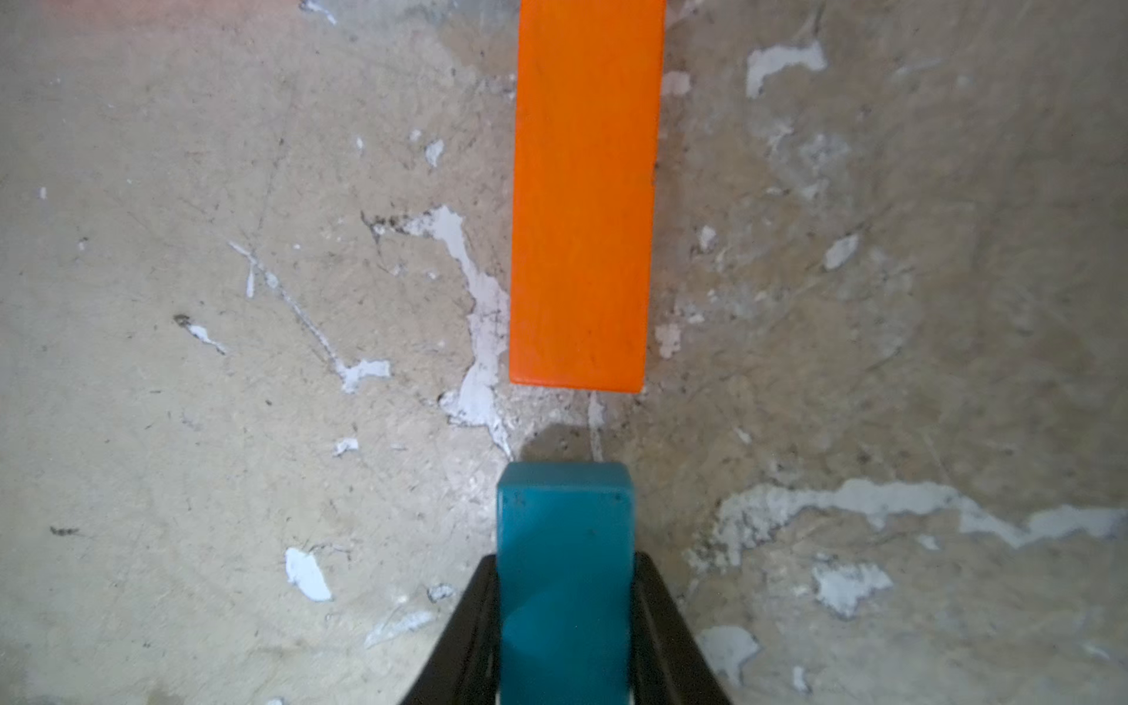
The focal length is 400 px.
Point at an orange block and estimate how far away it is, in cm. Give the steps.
Position in the image: (589, 52)
Opposite edges: (514, 189), (653, 196)
Size in pixels = √((653 − 514)² + (196 − 189)²) = 139 px
Physical size ≈ 2.8 cm
Depth = focal length × physical size / size in pixels = 400 × 2.8 / 139 = 8.1 cm
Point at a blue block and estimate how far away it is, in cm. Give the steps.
Position in the image: (566, 505)
Opposite edges: (499, 583), (630, 583)
Size in pixels = 630 − 499 = 131 px
Physical size ≈ 2.8 cm
Depth = focal length × physical size / size in pixels = 400 × 2.8 / 131 = 8.5 cm
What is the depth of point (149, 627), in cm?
12.9
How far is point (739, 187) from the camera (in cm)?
8.7
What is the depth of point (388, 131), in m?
0.101
